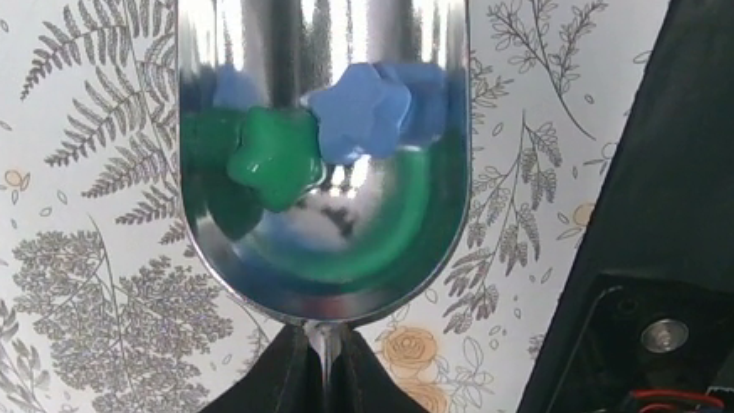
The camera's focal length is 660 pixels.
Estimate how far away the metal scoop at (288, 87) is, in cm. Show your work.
True span ≈ 5.4 cm
Edge pixels: (180, 87), (466, 87)
Span in pixels = 466 - 180 = 286 px
Depth = focal length · true span / span in pixels = 660 · 5.4 / 286 = 12.5 cm
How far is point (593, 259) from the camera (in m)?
0.280
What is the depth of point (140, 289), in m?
0.311
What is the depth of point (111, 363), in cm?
34.4
